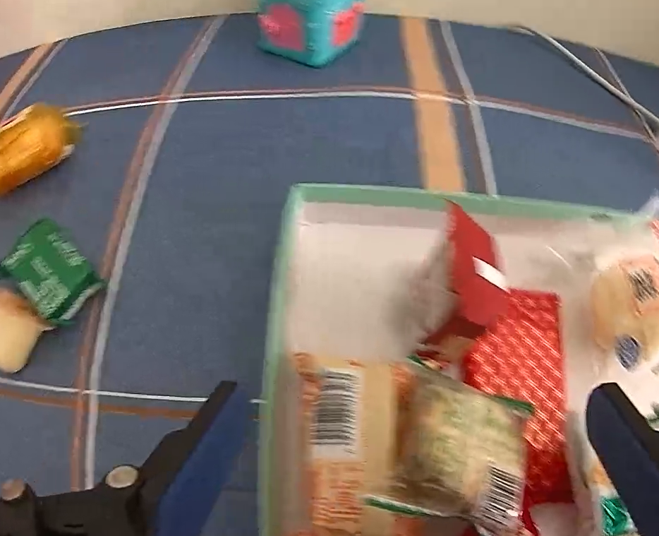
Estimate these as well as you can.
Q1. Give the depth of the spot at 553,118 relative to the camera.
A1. 31.4cm

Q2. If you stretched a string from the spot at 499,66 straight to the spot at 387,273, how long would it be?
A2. 25.5cm

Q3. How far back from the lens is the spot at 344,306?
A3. 22.6cm

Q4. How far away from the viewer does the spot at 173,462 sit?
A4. 7.9cm

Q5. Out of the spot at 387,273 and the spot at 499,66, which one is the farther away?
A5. the spot at 499,66

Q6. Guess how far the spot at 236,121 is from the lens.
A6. 29.7cm

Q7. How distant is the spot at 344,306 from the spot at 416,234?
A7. 6.3cm

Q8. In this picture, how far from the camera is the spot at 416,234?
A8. 24.8cm

